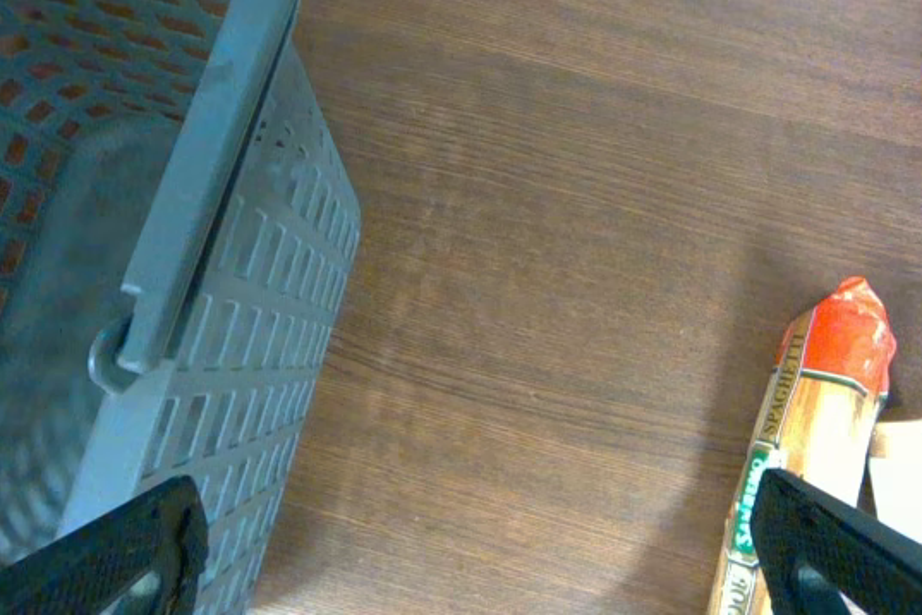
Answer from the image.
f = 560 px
How far is the grey basket at (74, 243) displaced sideways from the gripper fingers (meters)? Estimate: 0.306 m to the left.
How far into the scene is the grey basket at (74, 243), counting from the camera (meters)? It's about 0.413 m away.
